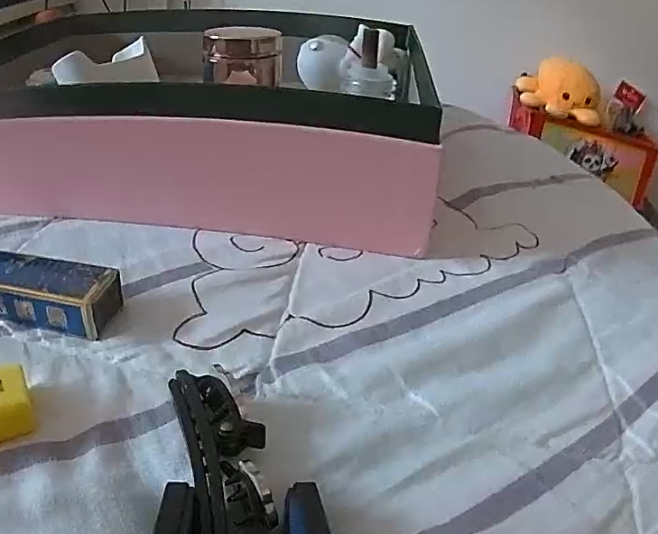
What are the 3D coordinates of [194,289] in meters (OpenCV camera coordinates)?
(-0.044, 0.007, 0.181)

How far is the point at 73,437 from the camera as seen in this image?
0.124 metres

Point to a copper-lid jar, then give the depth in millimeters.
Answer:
[244, 56], 298 millimeters

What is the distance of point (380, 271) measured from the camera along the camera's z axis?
0.654 ft

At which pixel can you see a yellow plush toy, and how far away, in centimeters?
(560, 83), 104.7 centimeters

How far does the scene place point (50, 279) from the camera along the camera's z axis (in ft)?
0.524

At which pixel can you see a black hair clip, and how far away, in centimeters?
(221, 457), 12.2 centimeters

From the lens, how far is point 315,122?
19.1cm

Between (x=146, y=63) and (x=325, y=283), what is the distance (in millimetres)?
159

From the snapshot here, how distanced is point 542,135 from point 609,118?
0.207 meters

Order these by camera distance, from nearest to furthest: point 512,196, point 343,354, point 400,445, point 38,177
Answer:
1. point 400,445
2. point 343,354
3. point 38,177
4. point 512,196

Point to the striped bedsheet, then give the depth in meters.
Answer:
(564, 376), 0.160 meters

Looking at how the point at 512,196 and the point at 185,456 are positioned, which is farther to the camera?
the point at 512,196

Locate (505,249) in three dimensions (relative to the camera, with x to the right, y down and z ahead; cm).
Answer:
(7.3, -0.9, 22.4)

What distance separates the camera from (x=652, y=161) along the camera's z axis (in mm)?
1068

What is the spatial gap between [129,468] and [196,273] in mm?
83

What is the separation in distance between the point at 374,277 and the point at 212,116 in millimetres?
81

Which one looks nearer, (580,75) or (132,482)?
(132,482)

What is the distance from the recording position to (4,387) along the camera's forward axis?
0.404 feet

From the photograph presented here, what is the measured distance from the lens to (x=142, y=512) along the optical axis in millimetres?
108

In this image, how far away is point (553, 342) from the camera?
6.84 inches
